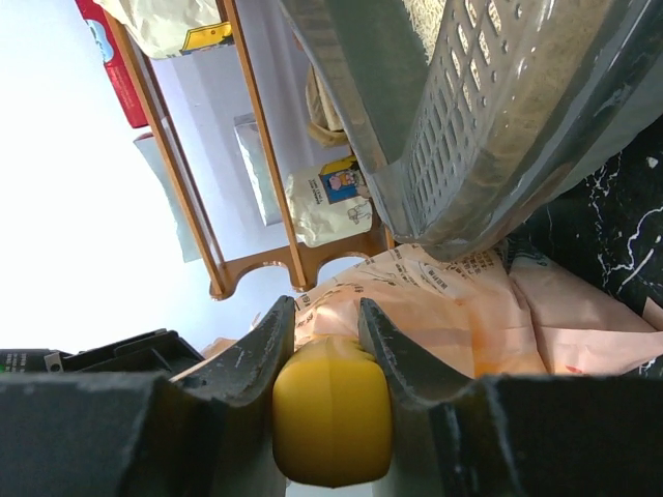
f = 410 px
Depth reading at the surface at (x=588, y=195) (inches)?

It's roughly 8.2 inches from the lens.

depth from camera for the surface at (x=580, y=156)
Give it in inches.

Roughly 4.7 inches from the viewpoint.

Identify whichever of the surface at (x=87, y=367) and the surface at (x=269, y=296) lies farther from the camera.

I'd go with the surface at (x=269, y=296).

